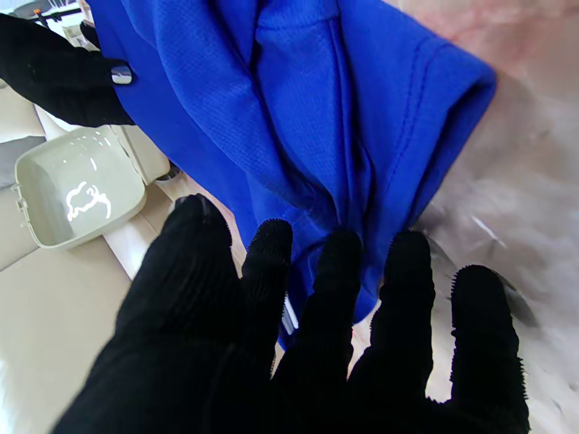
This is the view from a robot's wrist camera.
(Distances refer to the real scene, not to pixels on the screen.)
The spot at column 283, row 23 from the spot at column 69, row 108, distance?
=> Around 26.6 centimeters, point to point.
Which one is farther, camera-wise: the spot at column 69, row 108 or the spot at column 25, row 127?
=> I'd go with the spot at column 25, row 127.
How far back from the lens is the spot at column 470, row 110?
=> I'd say 10.0 centimeters.
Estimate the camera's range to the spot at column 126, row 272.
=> Roughly 54.0 centimeters from the viewpoint.
